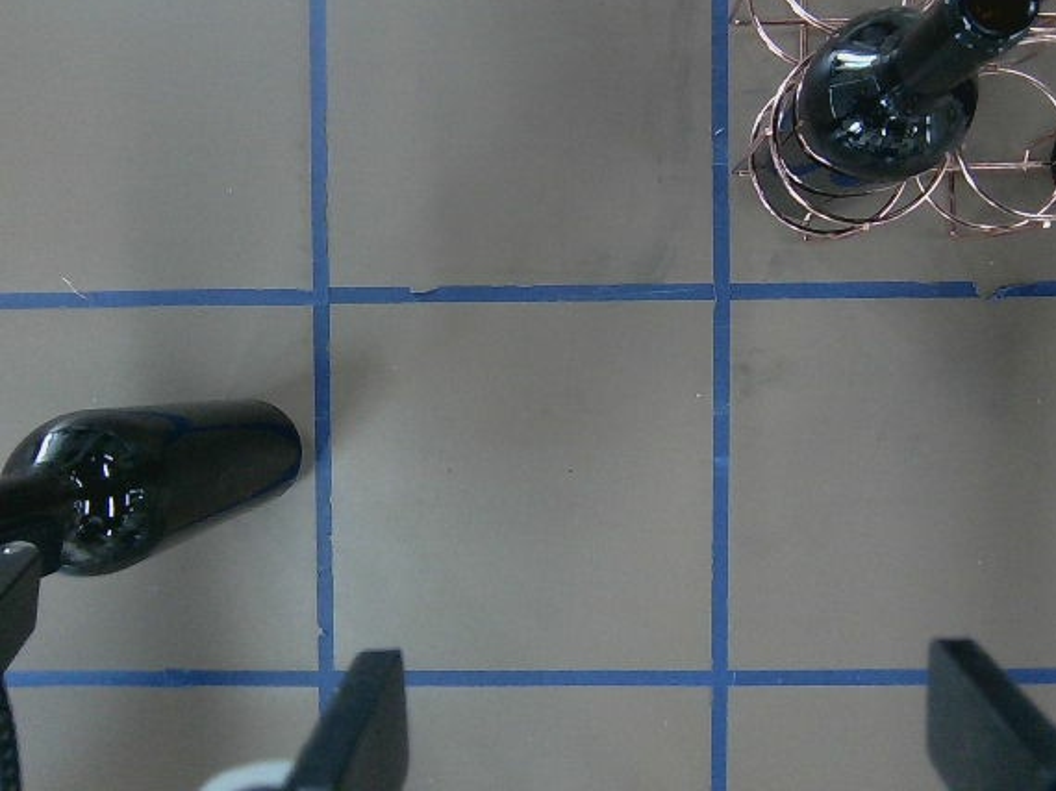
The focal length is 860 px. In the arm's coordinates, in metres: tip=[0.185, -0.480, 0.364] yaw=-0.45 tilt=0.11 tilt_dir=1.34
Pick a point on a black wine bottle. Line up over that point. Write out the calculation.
Black wine bottle: pixel (100, 484)
Where the gripper would land: (633, 447)
Error right in the image ≈ -0.221 m
Error up in the image ≈ 0.007 m (as if seen from straight overhead; perspective puts the point's pixel below the landing spot)
Image right, in the arm's axes = (cos(yaw), sin(yaw)) = (cos(-0.45), sin(-0.45)) = (0.900, -0.435)
Image up, in the arm's axes = (-sin(yaw), cos(yaw)) = (0.435, 0.900)
Move = error right × image right + error up × image up = -0.221 × (0.900, -0.435) + 0.007 × (0.435, 0.900) = (-0.196, 0.102) m
New position = tip + move = (0.185, -0.480) + (-0.196, 0.102) = (-0.011, -0.378) m
Distance to move = √((-0.196)² + 0.102²) = 0.221 m
Lined up before the move (within 0.02 m)? 0.221 ≥ 0.02, so no
